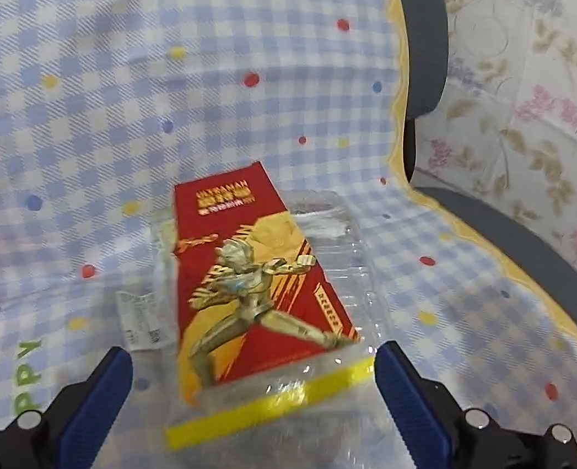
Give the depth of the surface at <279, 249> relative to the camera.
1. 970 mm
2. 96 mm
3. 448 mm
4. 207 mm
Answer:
4.
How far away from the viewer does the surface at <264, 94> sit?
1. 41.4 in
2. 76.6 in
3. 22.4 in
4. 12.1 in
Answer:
4.
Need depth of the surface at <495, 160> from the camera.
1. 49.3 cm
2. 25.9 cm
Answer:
1.
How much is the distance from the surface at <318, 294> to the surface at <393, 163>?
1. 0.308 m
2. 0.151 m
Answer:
1.
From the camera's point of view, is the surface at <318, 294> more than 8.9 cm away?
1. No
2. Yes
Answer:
2.
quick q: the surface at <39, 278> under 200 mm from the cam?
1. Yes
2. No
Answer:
2.
